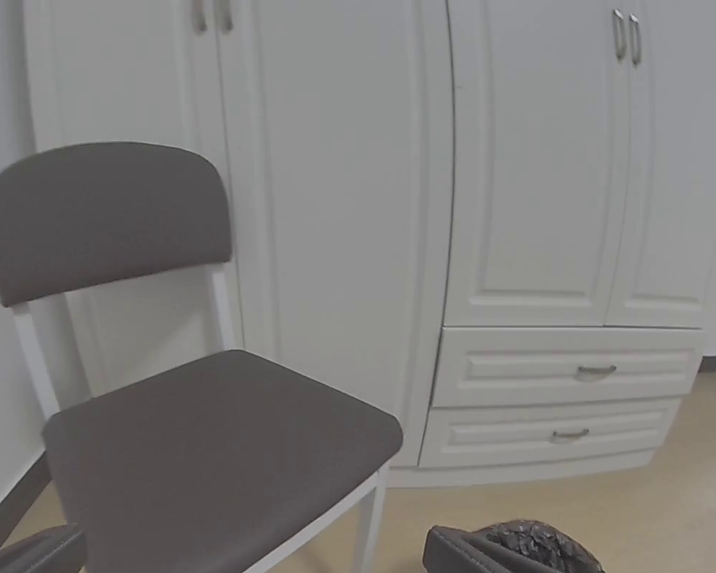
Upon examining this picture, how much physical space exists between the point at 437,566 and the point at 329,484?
0.982 ft

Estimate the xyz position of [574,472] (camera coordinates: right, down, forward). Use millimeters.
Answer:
(639, 482, 946)

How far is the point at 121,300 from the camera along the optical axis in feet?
2.17

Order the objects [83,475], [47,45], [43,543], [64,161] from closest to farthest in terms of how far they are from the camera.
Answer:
[43,543], [83,475], [64,161], [47,45]

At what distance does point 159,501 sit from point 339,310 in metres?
0.50

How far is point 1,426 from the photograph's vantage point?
574 mm

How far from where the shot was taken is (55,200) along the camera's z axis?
390 millimetres

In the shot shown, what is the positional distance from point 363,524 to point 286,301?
42.0cm

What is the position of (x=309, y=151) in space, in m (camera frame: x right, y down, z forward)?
(-0.076, -0.237, 0.648)

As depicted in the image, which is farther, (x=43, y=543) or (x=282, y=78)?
(x=282, y=78)

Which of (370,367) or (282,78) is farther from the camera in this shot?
(370,367)

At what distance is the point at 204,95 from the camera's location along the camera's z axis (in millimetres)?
595

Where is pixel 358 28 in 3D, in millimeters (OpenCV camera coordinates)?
(24, -443, 602)

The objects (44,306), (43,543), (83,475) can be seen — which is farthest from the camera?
(44,306)

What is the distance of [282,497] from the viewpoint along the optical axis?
0.32 metres

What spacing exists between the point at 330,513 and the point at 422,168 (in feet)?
1.87

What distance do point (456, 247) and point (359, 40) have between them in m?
0.40

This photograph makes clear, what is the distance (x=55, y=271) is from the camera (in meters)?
0.39

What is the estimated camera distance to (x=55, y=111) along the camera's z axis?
54.9 cm

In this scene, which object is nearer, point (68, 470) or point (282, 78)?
point (68, 470)

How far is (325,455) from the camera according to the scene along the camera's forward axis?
15.12 inches

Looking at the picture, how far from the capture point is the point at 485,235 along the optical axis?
72.9 cm

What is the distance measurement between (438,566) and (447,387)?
756mm
